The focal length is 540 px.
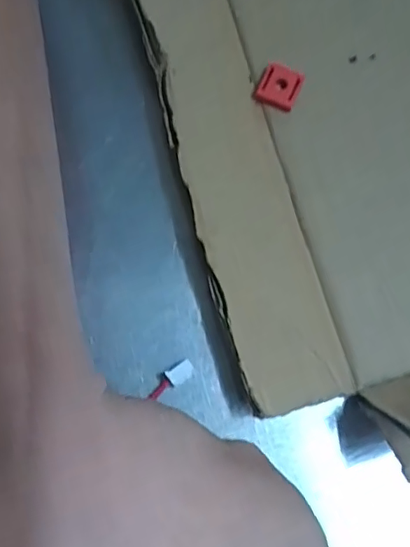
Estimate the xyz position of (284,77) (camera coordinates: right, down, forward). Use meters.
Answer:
(0.026, -0.065, 0.185)

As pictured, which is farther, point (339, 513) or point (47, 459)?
point (339, 513)

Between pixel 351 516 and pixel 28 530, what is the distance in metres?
0.36

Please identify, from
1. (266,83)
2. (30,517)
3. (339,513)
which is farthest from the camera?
(339,513)

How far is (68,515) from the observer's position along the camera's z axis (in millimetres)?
95

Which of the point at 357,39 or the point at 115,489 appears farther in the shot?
the point at 357,39

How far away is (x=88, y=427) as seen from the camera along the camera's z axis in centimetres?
10.3

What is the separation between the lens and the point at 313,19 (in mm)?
191

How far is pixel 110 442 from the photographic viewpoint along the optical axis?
0.10 m

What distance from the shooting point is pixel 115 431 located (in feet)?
0.35

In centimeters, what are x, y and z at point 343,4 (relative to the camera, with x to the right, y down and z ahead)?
(4.8, -9.4, 19.5)

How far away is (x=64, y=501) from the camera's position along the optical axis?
0.10 m

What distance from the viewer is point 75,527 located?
9.5 cm

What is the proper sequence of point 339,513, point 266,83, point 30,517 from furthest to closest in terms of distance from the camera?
1. point 339,513
2. point 266,83
3. point 30,517

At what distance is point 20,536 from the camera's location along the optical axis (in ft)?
0.30

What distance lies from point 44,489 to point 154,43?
0.462 ft

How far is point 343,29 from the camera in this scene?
7.54 inches

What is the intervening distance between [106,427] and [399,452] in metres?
0.08

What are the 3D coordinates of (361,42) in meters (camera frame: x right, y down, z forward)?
(0.054, -0.079, 0.192)

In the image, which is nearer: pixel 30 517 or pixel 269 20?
pixel 30 517

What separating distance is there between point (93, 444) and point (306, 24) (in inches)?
6.24
